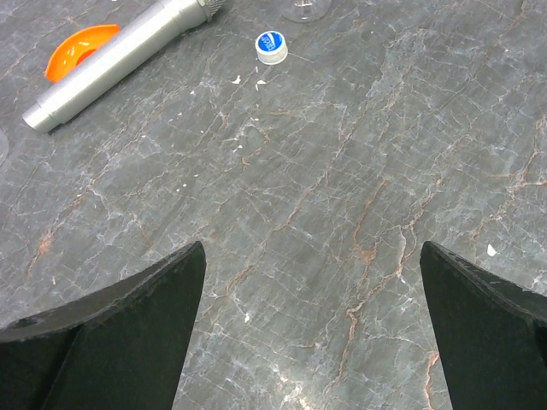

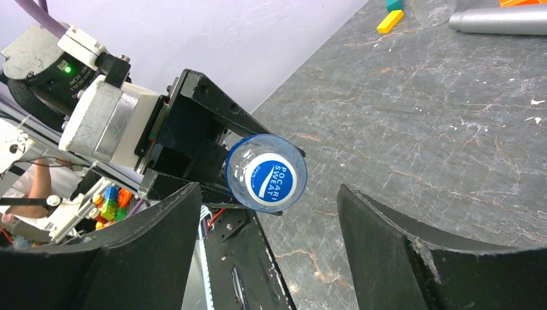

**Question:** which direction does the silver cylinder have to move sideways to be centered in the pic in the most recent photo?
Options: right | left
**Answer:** left

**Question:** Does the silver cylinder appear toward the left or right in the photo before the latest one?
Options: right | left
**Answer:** left

